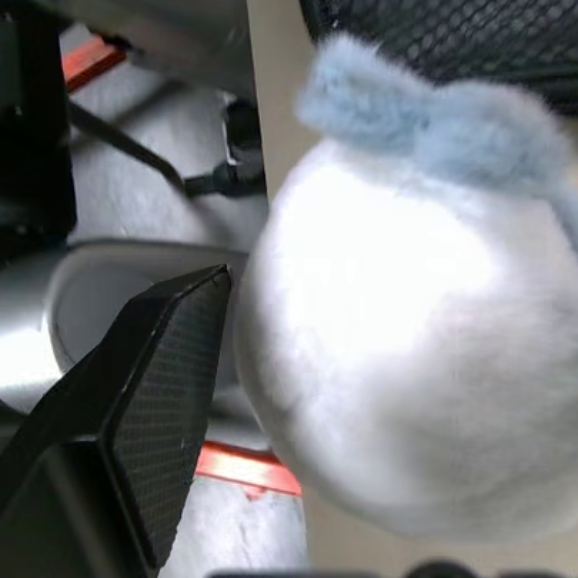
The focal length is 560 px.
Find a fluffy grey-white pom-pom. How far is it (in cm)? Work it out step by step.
Location: (437, 350)
Edge pixels: (381, 523), (515, 88)
Span in the image = √((515 - 381)² + (523 - 88)²) = 455 px
True span ≈ 6.6 cm
Depth = focal length · true span / span in the image = 560 · 6.6 / 455 = 8.1 cm
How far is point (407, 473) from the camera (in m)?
0.081
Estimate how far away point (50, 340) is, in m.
0.244
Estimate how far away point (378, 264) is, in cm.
8.1
